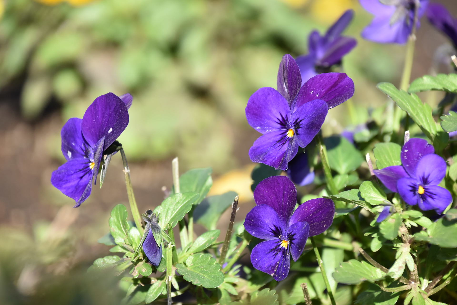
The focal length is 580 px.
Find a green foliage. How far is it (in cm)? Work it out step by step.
Position in the image: (201, 271)
Edge pixels: (176, 264), (223, 277)
Apparent size = sqrt((223 - 176)**2 + (277 - 264)**2) = 49 px
True size ~ 2.0 cm
Depth = focal length * true size / apparent size = 580 * 2.0 / 49 = 23.7 cm
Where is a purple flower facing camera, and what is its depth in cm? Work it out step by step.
Position in the image: (283, 224)
Edge pixels: (266, 272), (296, 189)
Apparent size = sqrt((296 - 266)**2 + (272 - 189)**2) = 88 px
True size ~ 3.6 cm
Depth = focal length * true size / apparent size = 580 * 3.6 / 88 = 23.7 cm
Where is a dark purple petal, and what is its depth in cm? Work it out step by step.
Position in the image: (326, 89)
Edge pixels: (295, 97), (353, 83)
Apparent size = sqrt((353 - 295)**2 + (97 - 83)**2) = 60 px
True size ~ 2.4 cm
Depth = focal length * true size / apparent size = 580 * 2.4 / 60 = 23.2 cm
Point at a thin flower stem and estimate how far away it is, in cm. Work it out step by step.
Position in the image: (131, 193)
Edge pixels: (121, 147), (140, 234)
Apparent size = sqrt((140 - 121)**2 + (234 - 147)**2) = 89 px
True size ~ 3.8 cm
Depth = focal length * true size / apparent size = 580 * 3.8 / 89 = 24.8 cm
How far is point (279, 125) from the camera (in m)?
0.246
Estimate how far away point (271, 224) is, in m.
0.241
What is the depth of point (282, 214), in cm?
24.1
